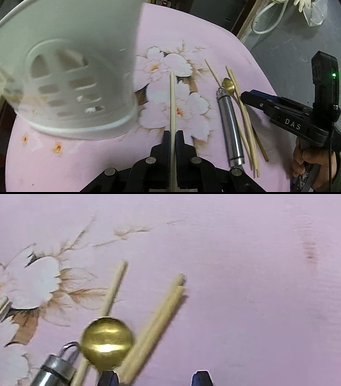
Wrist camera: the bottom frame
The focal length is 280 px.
true width of the gold spoon at (x=107, y=342) (metres):
0.028
the gold spoon at (x=107, y=342) camera range (metres):
0.143
